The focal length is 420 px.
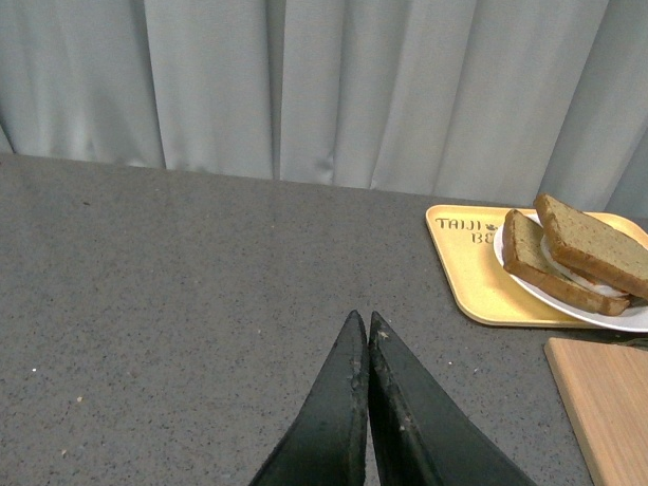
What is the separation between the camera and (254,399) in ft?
1.144

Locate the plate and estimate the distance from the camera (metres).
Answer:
(629, 318), 0.427 metres

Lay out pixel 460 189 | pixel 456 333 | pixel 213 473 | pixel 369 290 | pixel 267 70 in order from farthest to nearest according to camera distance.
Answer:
pixel 460 189 → pixel 267 70 → pixel 369 290 → pixel 456 333 → pixel 213 473

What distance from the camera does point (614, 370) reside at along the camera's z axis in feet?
1.267

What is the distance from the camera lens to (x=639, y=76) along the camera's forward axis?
1.763 ft

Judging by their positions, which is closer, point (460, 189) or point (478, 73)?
point (478, 73)

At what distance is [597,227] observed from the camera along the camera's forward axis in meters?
0.483

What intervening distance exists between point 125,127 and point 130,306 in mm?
347

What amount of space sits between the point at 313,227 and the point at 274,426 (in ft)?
0.977

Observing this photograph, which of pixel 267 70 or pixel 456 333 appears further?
pixel 267 70

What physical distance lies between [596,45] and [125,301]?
2.110 feet

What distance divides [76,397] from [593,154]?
0.692 meters

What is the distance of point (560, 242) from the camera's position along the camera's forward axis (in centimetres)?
42.3

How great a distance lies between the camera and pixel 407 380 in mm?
74

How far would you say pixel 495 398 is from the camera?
36.6cm

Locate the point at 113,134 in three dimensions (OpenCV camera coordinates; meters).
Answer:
(-0.329, -0.169, 0.654)

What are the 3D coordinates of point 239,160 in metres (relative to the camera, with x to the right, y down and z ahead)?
(-0.131, -0.128, 0.655)

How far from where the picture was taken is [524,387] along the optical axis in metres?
0.378
